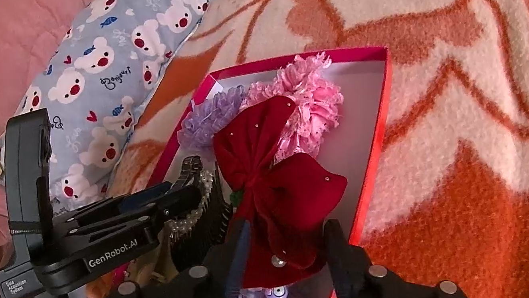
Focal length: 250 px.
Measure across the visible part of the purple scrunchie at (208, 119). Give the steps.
Physical size ≈ 7.6 cm
Opposite edges: (185, 147), (234, 87)
Size in the image = √((234 − 185)² + (147 − 87)²) = 77 px
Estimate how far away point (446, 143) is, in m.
0.143
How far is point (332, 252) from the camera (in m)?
0.094
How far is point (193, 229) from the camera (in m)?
0.190
